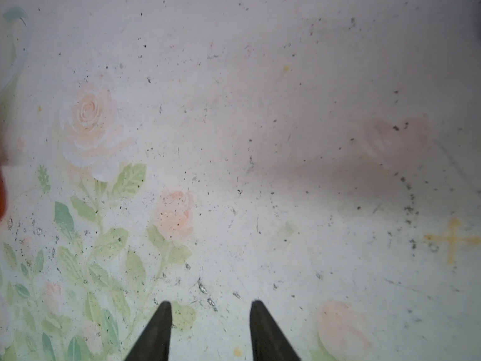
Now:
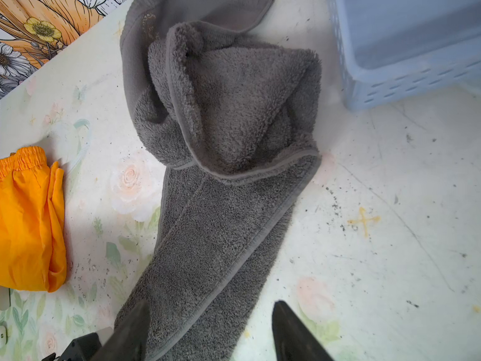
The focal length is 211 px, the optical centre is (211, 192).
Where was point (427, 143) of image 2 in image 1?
out of view
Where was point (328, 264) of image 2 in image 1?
[375, 290]
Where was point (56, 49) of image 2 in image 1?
out of view
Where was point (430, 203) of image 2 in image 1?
out of view
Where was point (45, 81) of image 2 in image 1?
out of view
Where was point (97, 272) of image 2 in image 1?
[44, 237]
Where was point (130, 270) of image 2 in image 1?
[87, 244]
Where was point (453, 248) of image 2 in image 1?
out of view
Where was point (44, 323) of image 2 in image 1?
out of view
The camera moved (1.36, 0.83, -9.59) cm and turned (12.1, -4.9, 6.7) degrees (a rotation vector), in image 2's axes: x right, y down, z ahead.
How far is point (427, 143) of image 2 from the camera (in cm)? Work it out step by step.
In image 1: out of view, so can't triangulate
Depth by eye ≈ 18.9 cm
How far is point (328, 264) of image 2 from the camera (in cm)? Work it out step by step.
In image 1: (375, 290)
Lens distortion: small, but non-square pixels can throw off triangulation
Depth by eye ≈ 21.7 cm
